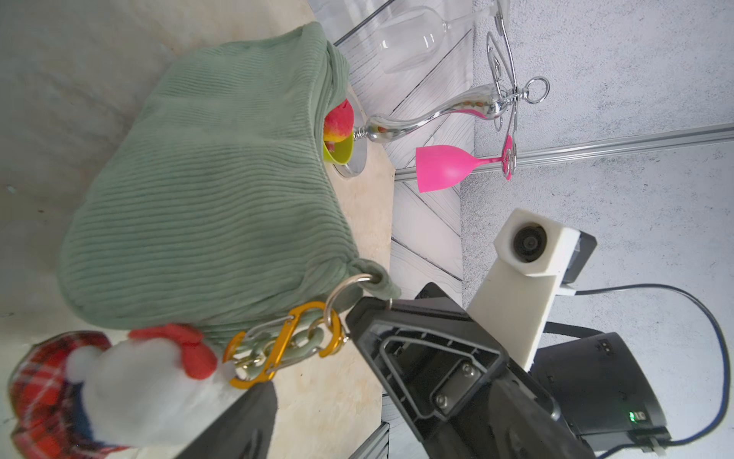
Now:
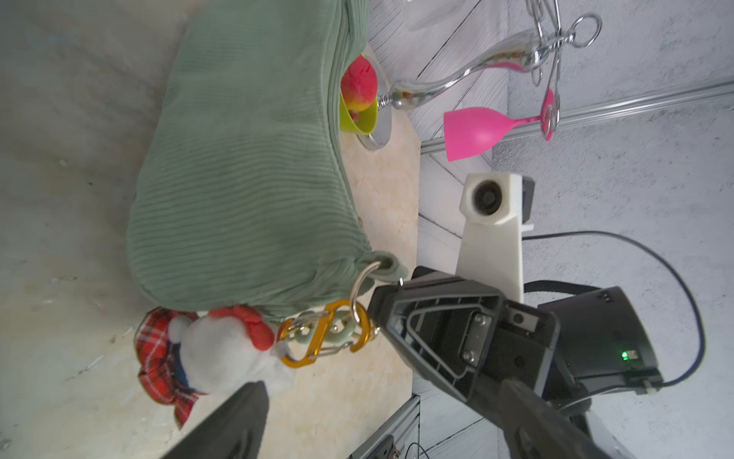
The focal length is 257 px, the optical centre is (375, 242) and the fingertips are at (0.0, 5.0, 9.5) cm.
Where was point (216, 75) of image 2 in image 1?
[199, 101]
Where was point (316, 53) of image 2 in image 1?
[304, 90]
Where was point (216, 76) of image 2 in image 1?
[199, 102]
